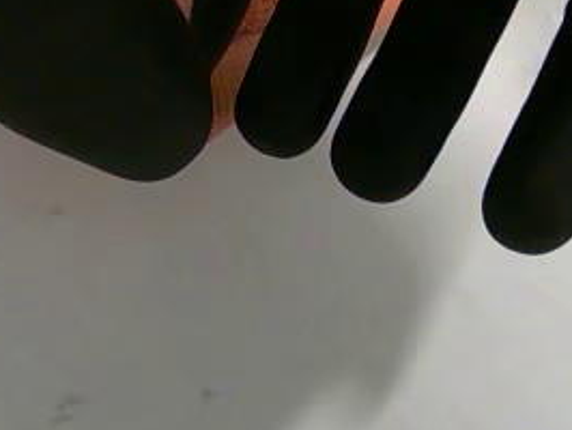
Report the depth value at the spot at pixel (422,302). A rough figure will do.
about 18 cm
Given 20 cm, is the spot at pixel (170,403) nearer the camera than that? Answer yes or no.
yes
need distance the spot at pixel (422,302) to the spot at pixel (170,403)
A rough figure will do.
about 7 cm
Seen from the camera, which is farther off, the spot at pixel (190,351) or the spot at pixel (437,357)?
the spot at pixel (437,357)
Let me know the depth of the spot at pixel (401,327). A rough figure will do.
about 17 cm
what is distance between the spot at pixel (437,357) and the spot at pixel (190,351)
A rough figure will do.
about 6 cm
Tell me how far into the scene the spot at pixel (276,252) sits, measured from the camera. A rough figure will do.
about 16 cm
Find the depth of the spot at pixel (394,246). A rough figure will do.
about 18 cm
